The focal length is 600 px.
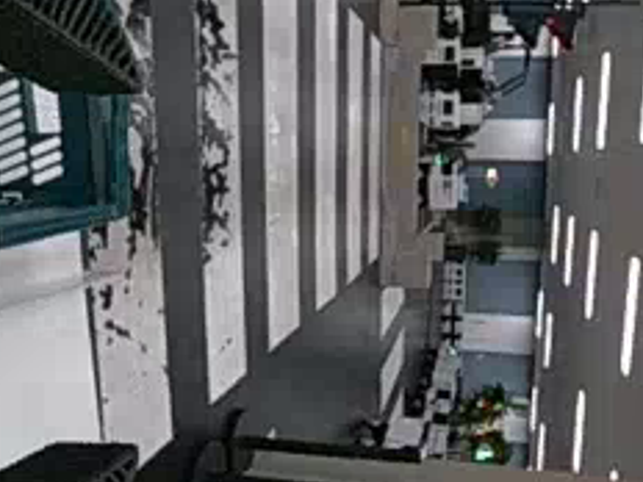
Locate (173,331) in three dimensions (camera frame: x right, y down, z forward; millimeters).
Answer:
(-557, 344, 2310)

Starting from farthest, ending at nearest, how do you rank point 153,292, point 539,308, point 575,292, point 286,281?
point 539,308 > point 575,292 > point 286,281 > point 153,292

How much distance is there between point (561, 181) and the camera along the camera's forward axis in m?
11.76

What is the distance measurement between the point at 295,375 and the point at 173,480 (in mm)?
1523

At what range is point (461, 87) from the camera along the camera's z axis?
9.23 meters

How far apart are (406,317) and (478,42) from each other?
4.53 m

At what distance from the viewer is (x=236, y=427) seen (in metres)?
2.85

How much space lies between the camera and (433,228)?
9.91m

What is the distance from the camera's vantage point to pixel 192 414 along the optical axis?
2.47m

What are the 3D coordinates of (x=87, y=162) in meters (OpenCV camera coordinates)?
(-0.152, -0.051, 0.406)

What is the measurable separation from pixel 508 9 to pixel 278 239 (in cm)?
404.5

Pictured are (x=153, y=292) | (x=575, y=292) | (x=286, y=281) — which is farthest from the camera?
(x=575, y=292)

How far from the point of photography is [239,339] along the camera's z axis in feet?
9.62

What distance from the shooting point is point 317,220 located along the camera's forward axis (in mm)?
4144

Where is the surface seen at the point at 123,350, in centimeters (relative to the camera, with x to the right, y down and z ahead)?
(-64.3, 36.0, 199.6)

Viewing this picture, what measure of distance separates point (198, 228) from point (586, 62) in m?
8.99

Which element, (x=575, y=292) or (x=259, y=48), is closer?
(x=259, y=48)

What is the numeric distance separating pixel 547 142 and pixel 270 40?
12909mm

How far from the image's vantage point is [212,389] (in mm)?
2635

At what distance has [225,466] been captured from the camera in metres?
2.79

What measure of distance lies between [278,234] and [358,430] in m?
3.11

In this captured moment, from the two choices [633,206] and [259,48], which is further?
[633,206]

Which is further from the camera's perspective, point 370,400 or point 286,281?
point 370,400
